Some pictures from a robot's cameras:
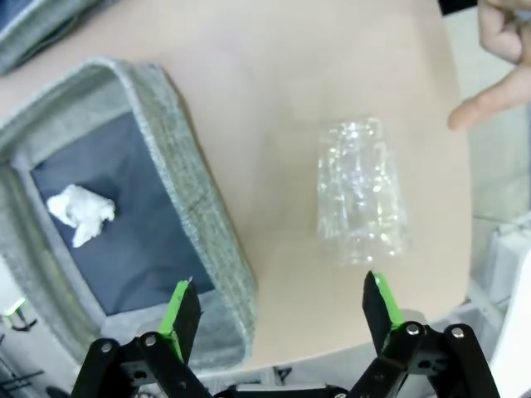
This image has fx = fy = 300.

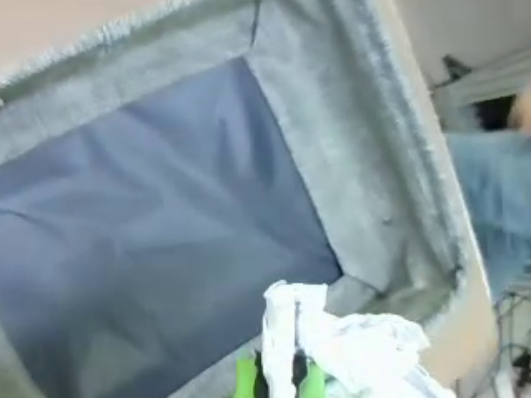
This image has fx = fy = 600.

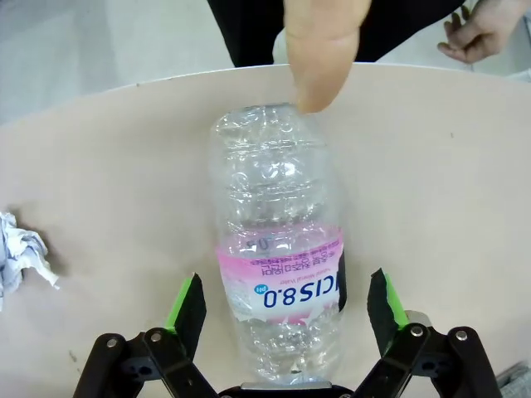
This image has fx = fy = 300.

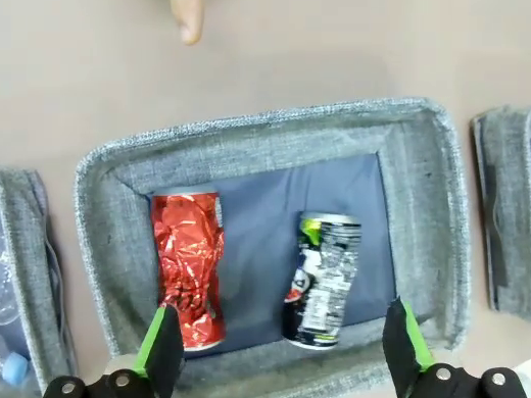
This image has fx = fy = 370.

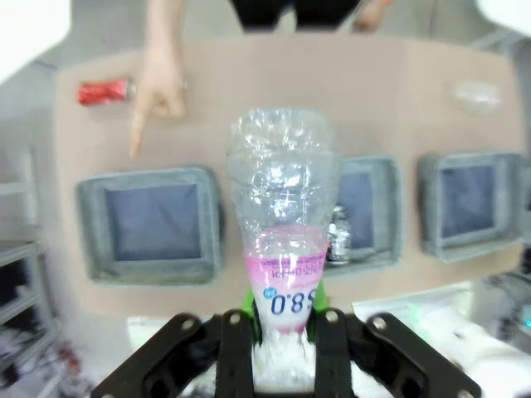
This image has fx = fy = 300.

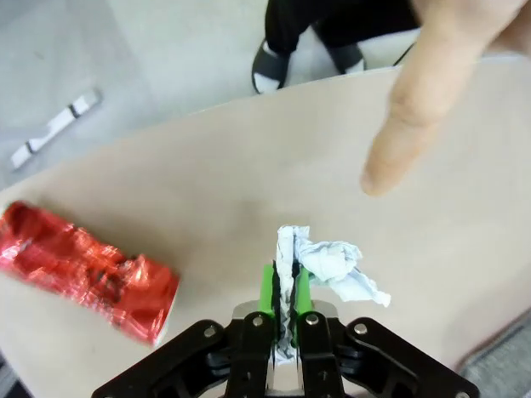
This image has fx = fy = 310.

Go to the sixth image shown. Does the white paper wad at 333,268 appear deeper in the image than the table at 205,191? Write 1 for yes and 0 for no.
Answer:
0
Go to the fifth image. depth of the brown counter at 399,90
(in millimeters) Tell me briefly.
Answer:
Maybe 587 millimetres.
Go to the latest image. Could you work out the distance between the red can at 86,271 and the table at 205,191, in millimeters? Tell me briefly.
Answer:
~89 millimetres
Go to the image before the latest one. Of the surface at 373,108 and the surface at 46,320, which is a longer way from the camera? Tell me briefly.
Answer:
The surface at 46,320 is further.
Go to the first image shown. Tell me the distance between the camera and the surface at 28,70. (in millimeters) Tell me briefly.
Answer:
That's 236 millimetres.
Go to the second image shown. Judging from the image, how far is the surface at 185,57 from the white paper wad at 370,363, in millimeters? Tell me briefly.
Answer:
248 millimetres
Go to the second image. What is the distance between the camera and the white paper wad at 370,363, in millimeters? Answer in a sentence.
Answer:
The camera is 148 millimetres from the white paper wad at 370,363.
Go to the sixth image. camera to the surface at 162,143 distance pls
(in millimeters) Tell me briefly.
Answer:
That's 178 millimetres.
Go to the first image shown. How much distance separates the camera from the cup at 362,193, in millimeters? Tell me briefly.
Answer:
Maybe 284 millimetres.
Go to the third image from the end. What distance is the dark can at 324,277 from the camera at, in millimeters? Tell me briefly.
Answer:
Its depth is about 288 millimetres.
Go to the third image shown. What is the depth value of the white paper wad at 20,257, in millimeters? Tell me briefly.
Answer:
I'd estimate 137 millimetres.
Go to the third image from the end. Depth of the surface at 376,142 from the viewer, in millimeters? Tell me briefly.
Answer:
Depth: 327 millimetres.
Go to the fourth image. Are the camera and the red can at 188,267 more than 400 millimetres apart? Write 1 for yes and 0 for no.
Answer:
0
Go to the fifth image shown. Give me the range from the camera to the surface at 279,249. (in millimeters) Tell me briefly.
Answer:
About 104 millimetres from the camera.
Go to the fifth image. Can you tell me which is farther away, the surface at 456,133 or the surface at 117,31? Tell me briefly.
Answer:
I'd go with the surface at 117,31.
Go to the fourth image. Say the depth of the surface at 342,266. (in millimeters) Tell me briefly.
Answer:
That's 289 millimetres.
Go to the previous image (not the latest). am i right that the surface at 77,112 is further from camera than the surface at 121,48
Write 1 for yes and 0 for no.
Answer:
0
